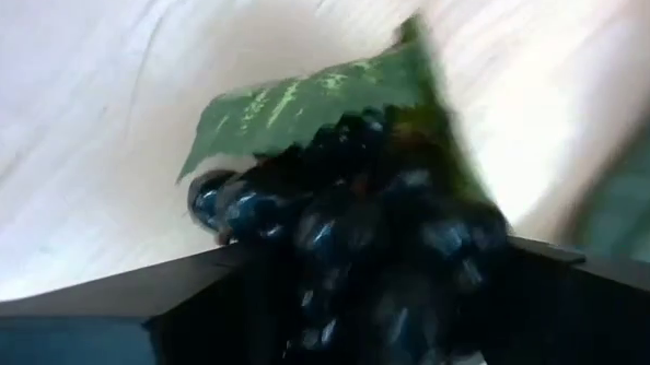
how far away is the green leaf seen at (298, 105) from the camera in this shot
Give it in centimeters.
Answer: 9.2
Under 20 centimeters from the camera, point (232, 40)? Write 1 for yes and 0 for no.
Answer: 1
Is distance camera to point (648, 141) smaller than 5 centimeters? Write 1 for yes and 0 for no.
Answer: 0
